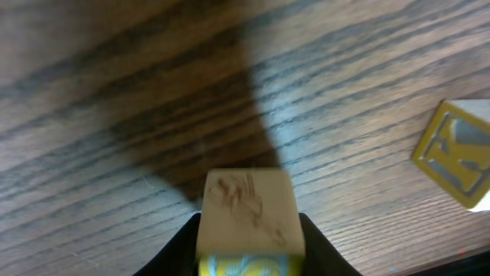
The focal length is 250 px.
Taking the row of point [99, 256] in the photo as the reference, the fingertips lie above it.
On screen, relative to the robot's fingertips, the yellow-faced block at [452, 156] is higher.
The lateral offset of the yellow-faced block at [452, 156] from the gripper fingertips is 7.7 centimetres right.
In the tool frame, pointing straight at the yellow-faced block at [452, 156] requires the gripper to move up.
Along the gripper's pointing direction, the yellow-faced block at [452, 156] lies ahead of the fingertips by 0.8 centimetres.
